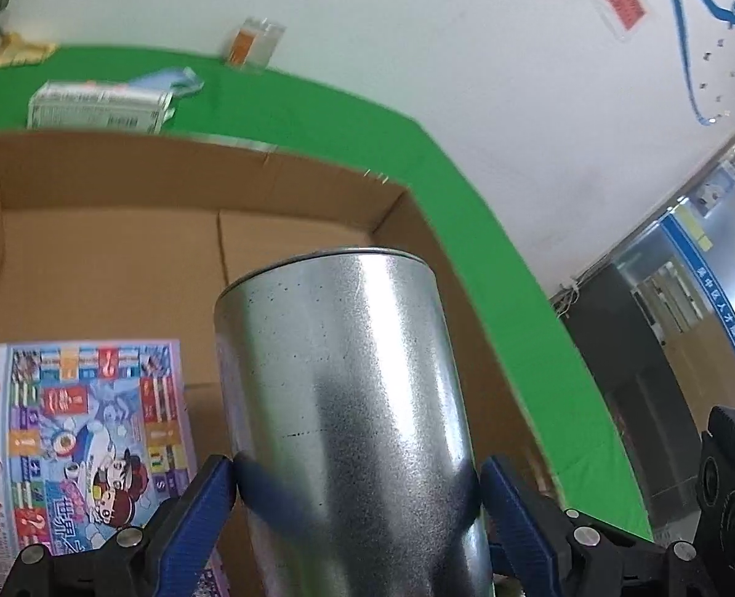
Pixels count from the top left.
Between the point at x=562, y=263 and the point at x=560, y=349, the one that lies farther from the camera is the point at x=562, y=263.
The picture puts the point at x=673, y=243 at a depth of 1922 millimetres.
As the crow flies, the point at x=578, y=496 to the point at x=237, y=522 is 413 millimetres.
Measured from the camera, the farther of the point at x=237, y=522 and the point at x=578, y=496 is the point at x=578, y=496.
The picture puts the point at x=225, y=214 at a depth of 330 millimetres.
